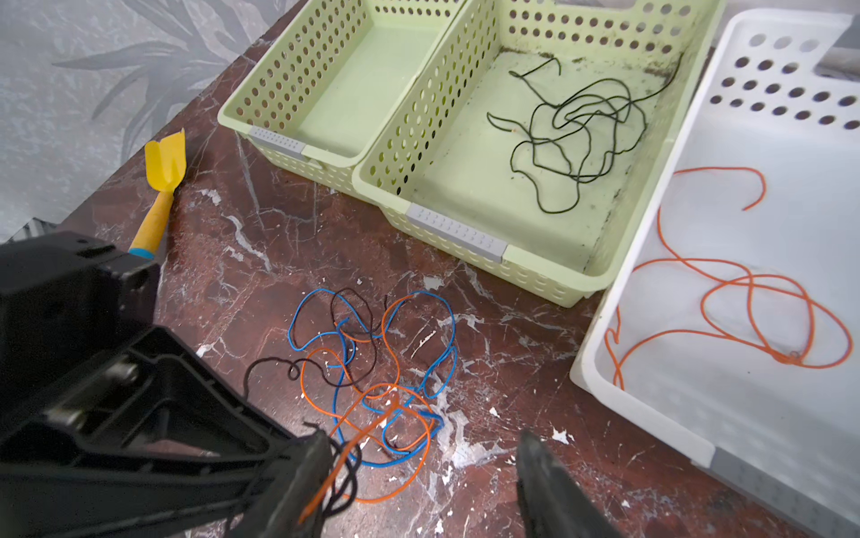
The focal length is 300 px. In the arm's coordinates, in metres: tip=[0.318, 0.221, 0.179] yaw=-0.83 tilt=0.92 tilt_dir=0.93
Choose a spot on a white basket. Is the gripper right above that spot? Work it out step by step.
White basket: at (763, 421)
Spot straight below the gripper: (470, 429)
Error right in the image ≈ 0.196 m
Error up in the image ≈ 0.009 m
Image right, in the arm's axes = (cos(yaw), sin(yaw)) = (cos(-0.83), sin(-0.83)) = (0.675, -0.738)
Image up, in the arm's axes = (-sin(yaw), cos(yaw)) = (0.738, 0.675)
Move = error right × image right + error up × image up = 0.196 × (0.675, -0.738) + 0.009 × (0.738, 0.675) = (0.139, -0.139) m
Target = tip + move = (0.318, 0.221) + (0.139, -0.139) = (0.457, 0.082) m
Distance to move = √(0.139² + (-0.139)²) = 0.197 m
Lined up (within 0.02 m)? 0.197 ≥ 0.02, so no
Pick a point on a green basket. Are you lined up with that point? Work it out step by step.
Green basket: at (440, 182)
Spot straight below the gripper: (470, 429)
Error right in the image ≈ -0.019 m
Error up in the image ≈ 0.229 m
Image right, in the arm's axes = (cos(yaw), sin(yaw)) = (cos(-0.83), sin(-0.83)) = (0.675, -0.738)
Image up, in the arm's axes = (-sin(yaw), cos(yaw)) = (0.738, 0.675)
Move = error right × image right + error up × image up = -0.019 × (0.675, -0.738) + 0.229 × (0.738, 0.675) = (0.156, 0.169) m
Target = tip + move = (0.318, 0.221) + (0.156, 0.169) = (0.474, 0.390) m
Distance to move = √(0.156² + 0.169²) = 0.230 m
Lined up (within 0.02 m)? 0.230 ≥ 0.02, so no
